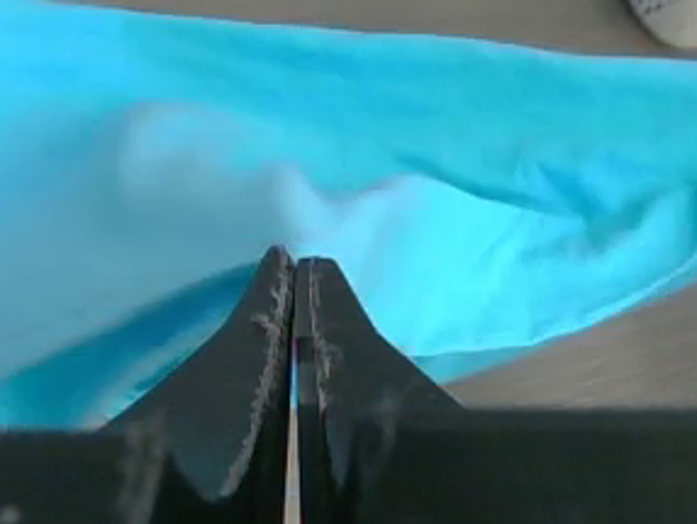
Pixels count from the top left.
Determine whether pixel (349, 313) is located at a distance greater than 9 cm from the camera.
yes
Determine whether pixel (40, 42) is located at a distance greater than 100 cm from the camera.
no
Determine whether pixel (283, 3) is located at a distance greater than 90 cm from the camera.
no
Determine whether pixel (549, 32) is located at a distance greater than 30 cm from the camera.
yes
Determine whether pixel (688, 28) is located at a distance greater than 49 cm from the camera.
yes
